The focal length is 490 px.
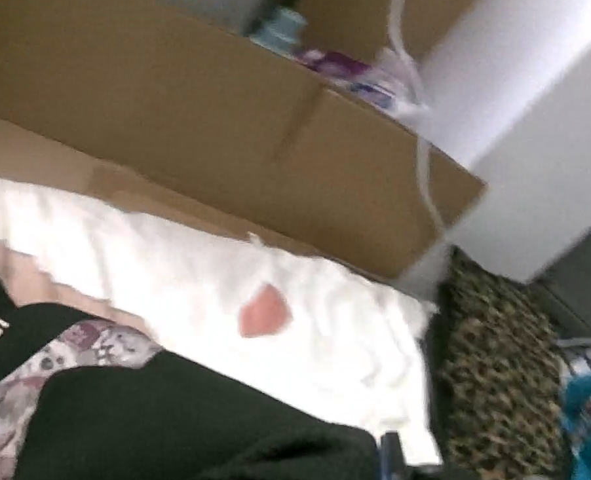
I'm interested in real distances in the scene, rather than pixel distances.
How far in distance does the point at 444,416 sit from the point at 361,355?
128 millimetres

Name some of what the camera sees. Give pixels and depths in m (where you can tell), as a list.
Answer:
- black garment (147,433)
- bedsheet (179,270): 0.542 m

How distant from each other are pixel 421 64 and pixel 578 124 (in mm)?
381

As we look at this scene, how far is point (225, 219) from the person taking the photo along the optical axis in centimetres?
65.6

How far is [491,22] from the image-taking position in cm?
69.1

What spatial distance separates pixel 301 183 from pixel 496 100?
0.287 metres

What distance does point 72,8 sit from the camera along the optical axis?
50.4 centimetres

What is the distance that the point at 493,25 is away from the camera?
2.255ft

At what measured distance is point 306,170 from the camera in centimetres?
62.5

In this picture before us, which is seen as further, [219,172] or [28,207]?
[219,172]

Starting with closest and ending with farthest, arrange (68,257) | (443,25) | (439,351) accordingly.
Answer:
(68,257), (439,351), (443,25)

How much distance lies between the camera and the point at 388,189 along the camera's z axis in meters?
0.630

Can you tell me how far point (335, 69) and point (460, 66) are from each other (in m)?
0.257

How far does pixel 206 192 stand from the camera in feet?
2.153

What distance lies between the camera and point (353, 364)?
562 millimetres

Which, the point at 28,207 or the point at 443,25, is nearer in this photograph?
the point at 28,207

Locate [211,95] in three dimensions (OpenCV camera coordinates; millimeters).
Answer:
(-104, -176, 573)

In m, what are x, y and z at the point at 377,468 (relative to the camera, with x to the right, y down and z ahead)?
(0.017, 0.050, 0.099)
